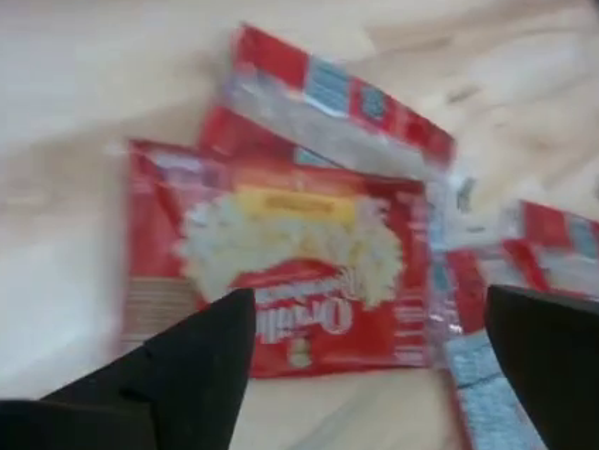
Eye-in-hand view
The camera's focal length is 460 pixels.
Prompt: Distance of the bag at column 283, row 259 from the lens? Reply in plain English.
Response: The image puts the bag at column 283, row 259 at a depth of 23.2 cm.

Prompt: Distance of the spot at column 362, row 38 from the lens? Reply in plain English.
Response: The image puts the spot at column 362, row 38 at a depth of 36.9 cm.

Prompt: Distance of the spot at column 154, row 12 from the lens? Reply in plain English.
Response: The image puts the spot at column 154, row 12 at a depth of 28.9 cm.

Prompt: Distance of the spot at column 129, row 347 from the lens? Reply in plain English.
Response: The image puts the spot at column 129, row 347 at a depth of 20.3 cm.

Prompt: Distance of the spot at column 91, row 313 from the lens? Reply in plain English.
Response: The image puts the spot at column 91, row 313 at a depth of 20.8 cm.

Prompt: Distance of the spot at column 546, row 228 from the lens? Reply in plain English.
Response: The image puts the spot at column 546, row 228 at a depth of 33.0 cm.

Prompt: Estimate how far from the lens the spot at column 58, row 360 is. Reply in plain English.
Response: In camera coordinates, the spot at column 58, row 360 has a depth of 19.5 cm.

